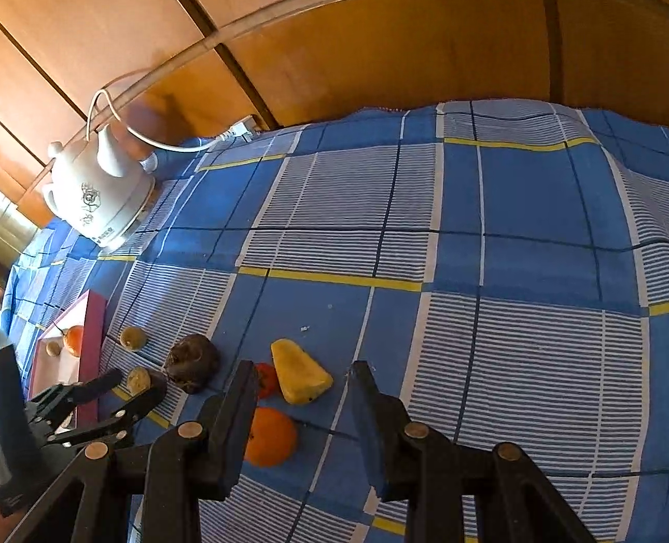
Prompt: What's the straight distance from point (289, 12) over to the orange at (270, 436)? A rough figure will do.
Response: 40 cm

Prompt: What's the straight distance from point (274, 201) over to the tray at (94, 353)? A rough figure will do.
Response: 28 cm

Prompt: What's the straight distance from point (213, 542) over to point (334, 340)? A rough figure will do.
Response: 18 cm

Prompt: What's the straight distance from point (415, 288) over to point (136, 47)? A rough figure will do.
Response: 49 cm

Prompt: closest to cam between the tray at (94, 353) and the orange at (270, 436)?
Response: the orange

Prompt: What's the range from the camera to point (274, 201)? A rough figure will do.
Response: 32 cm

